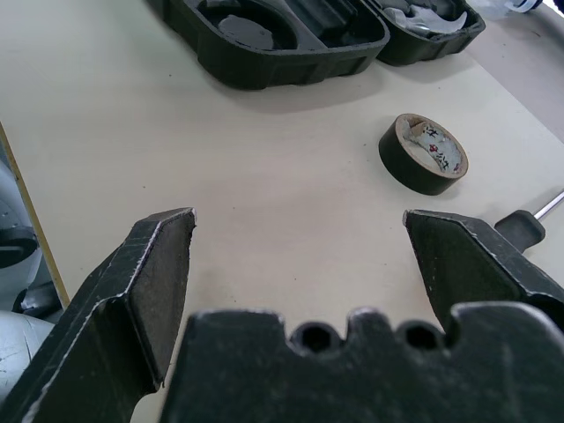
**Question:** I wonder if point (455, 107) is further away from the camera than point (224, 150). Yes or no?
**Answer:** Yes.

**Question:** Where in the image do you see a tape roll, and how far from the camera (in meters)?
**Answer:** (423, 152), 0.220 meters

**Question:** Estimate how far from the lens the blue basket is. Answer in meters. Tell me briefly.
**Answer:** There isn't a blue basket in this view.

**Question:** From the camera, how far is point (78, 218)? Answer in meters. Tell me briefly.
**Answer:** I'd say 0.131 meters.

